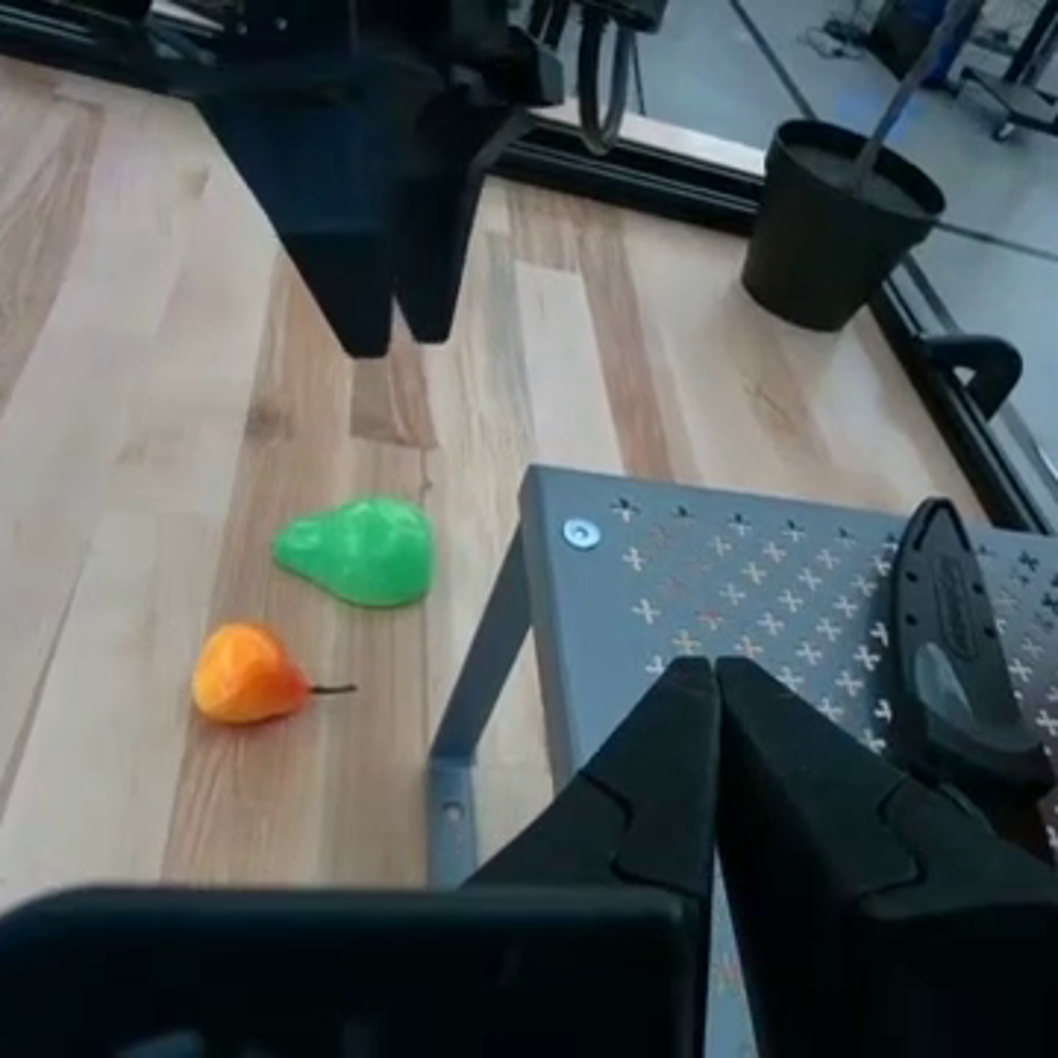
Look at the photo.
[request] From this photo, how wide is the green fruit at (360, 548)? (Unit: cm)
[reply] 3.9 cm
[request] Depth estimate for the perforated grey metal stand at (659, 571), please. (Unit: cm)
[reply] Around 22.8 cm.
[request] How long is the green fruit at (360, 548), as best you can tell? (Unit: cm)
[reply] I'd put the green fruit at (360, 548) at 5.8 cm.
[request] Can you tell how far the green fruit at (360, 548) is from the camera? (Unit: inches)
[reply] That's 14.2 in.
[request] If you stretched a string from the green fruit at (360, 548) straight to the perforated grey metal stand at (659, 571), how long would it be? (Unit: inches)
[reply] Around 6.7 in, point to point.
